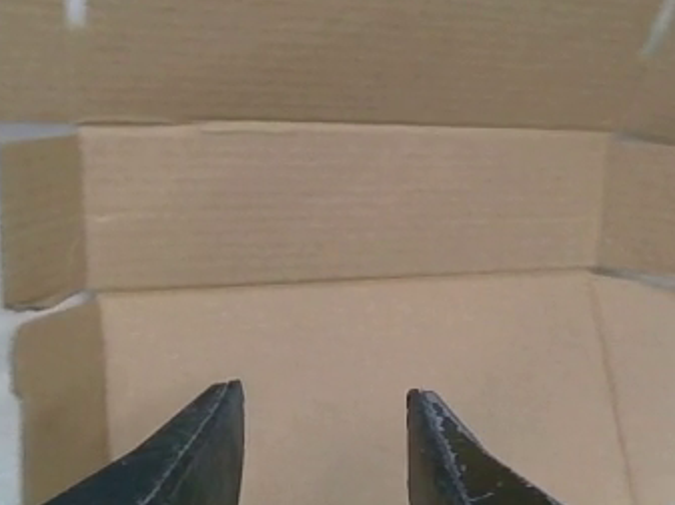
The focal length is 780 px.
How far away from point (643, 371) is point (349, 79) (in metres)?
0.151

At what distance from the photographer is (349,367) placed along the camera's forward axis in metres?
0.251

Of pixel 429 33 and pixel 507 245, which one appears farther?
pixel 507 245

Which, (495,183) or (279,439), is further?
(495,183)

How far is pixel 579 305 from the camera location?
0.923 feet

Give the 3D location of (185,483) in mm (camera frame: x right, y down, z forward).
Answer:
(-19, 29, 99)

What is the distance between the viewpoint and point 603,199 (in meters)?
0.279

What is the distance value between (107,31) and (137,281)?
0.076m

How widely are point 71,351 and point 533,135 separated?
0.163 meters

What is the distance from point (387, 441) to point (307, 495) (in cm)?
3.1

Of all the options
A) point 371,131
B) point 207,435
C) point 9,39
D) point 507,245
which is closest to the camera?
point 207,435

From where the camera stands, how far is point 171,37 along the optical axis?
0.211 meters

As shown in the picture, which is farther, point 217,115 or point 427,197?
point 427,197

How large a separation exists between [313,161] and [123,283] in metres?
0.070

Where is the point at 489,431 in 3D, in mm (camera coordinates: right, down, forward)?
(51, 60, 256)

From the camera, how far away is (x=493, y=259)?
276 millimetres

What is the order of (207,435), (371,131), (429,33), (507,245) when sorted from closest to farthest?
(207,435) → (429,33) → (371,131) → (507,245)

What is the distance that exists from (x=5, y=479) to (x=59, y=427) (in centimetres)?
1.9

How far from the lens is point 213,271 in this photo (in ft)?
0.815

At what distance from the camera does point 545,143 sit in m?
0.266

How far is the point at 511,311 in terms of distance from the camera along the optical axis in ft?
0.898

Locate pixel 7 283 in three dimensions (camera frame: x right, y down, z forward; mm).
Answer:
(-93, 9, 222)

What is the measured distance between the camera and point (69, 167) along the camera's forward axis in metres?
0.227
